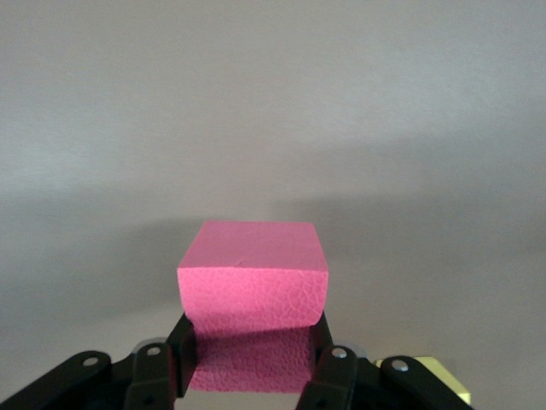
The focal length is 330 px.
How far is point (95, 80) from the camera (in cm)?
27.1
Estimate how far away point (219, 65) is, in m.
0.281
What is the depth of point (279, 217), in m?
0.309
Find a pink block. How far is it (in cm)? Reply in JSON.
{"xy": [252, 278], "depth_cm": 12.9}
